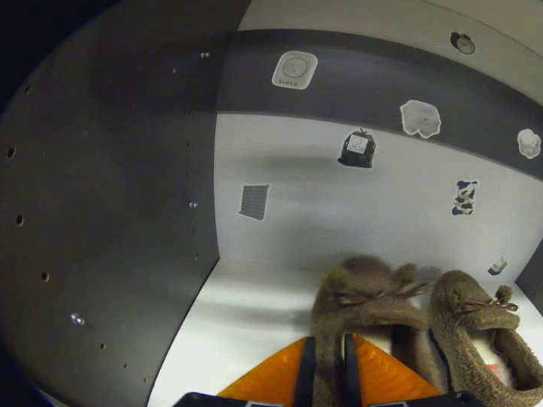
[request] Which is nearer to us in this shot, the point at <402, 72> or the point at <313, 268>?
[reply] point at <402, 72>
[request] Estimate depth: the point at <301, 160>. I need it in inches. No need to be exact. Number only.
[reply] 10
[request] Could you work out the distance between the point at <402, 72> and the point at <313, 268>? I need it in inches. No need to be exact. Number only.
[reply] 11
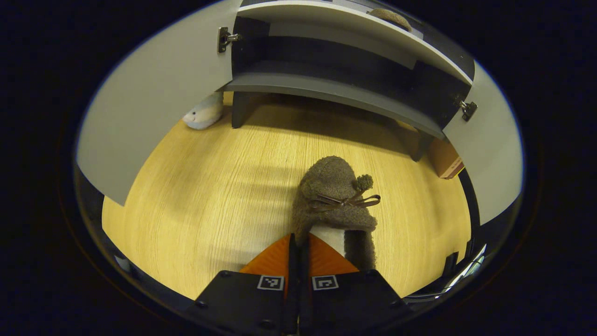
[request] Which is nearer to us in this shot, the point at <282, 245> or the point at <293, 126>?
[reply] point at <282, 245>
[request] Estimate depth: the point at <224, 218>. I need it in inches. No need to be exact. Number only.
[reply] 7
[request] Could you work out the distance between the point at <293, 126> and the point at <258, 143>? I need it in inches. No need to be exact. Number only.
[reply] 3
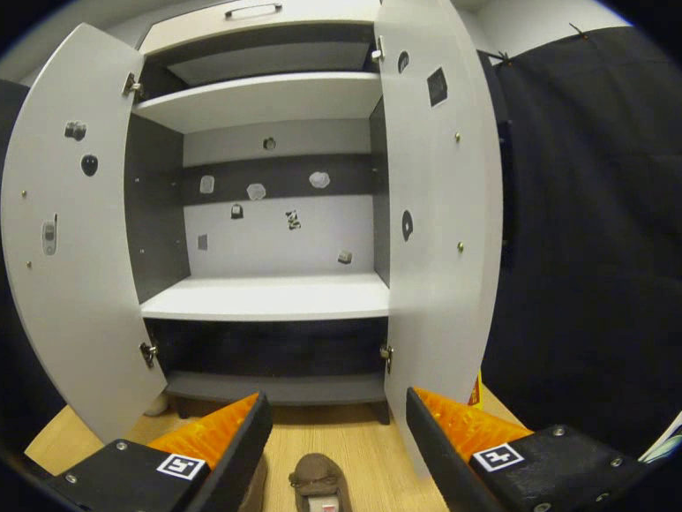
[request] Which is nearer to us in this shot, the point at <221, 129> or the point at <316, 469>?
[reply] point at <316, 469>
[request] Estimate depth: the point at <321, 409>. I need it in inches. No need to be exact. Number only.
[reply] 23
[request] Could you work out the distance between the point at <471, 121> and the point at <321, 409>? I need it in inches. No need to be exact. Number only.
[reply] 27
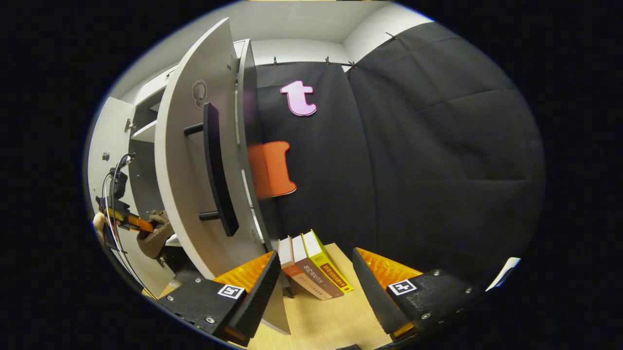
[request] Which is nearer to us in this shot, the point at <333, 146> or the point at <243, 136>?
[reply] point at <243, 136>
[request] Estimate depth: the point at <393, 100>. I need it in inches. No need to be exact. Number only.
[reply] 26
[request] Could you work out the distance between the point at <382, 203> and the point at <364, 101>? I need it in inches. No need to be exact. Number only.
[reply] 30
